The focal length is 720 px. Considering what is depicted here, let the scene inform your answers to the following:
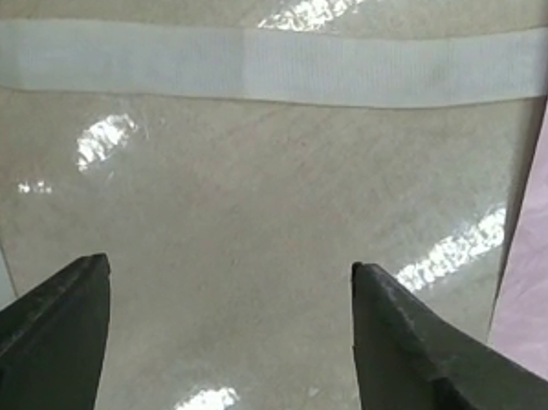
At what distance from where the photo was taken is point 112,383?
0.26 metres

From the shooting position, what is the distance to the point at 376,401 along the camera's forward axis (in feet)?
0.39

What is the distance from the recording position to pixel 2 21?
240mm

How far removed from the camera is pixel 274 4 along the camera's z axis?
252 mm

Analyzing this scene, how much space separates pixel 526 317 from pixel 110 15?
187 millimetres

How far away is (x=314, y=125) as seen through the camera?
0.842 feet

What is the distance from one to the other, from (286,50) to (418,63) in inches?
1.91

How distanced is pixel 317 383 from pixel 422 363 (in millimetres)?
179

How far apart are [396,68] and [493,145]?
0.151 ft

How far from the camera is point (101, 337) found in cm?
14.2

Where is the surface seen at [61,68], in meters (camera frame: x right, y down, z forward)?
(-0.075, -0.048, 0.247)

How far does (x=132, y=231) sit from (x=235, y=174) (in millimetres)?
42

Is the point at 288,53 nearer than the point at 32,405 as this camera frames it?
No

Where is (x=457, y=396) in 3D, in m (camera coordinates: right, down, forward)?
(0.020, 0.021, 0.081)

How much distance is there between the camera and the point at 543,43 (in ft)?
0.85

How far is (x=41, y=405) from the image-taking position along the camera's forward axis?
0.10 meters

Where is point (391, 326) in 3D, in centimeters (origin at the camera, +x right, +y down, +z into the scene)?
(1.7, 1.8, 10.7)

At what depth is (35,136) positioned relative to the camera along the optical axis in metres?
0.25

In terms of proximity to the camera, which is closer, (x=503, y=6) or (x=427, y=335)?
(x=427, y=335)

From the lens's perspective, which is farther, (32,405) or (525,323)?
(525,323)
